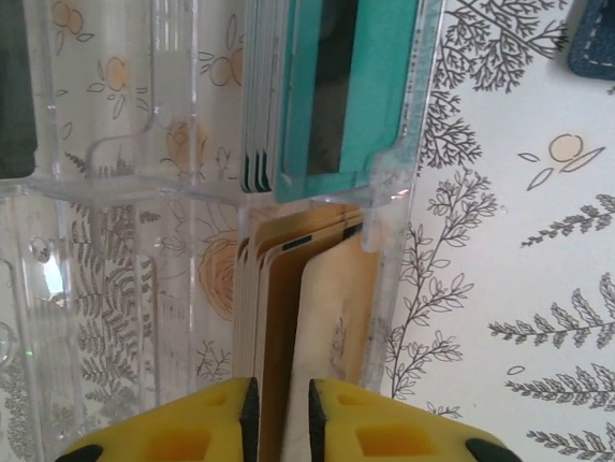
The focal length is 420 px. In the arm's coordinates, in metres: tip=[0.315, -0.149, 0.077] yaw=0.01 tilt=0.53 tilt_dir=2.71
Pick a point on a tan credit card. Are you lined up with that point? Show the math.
Tan credit card: at (341, 308)
Spot straight below the gripper: (318, 357)
Offset right in the picture ≈ 0.003 m
Offset up in the picture ≈ 0.010 m
Picture right, in the arm's axes = (cos(yaw), sin(yaw)) = (cos(0.01), sin(0.01)) = (1.000, 0.010)
Picture up, in the arm's axes = (-sin(yaw), cos(yaw)) = (-0.010, 1.000)
Move = offset right * picture right + offset up * picture up = 0.003 * (1.000, 0.010) + 0.010 * (-0.010, 1.000) = (0.003, 0.010) m
New position = tip + move = (0.315, -0.149) + (0.003, 0.010) = (0.318, -0.139) m
Distance to move = sqrt(0.003^2 + 0.010^2) = 0.010 m
Lined up (within 0.02 m)? 0.010 < 0.02, so yes
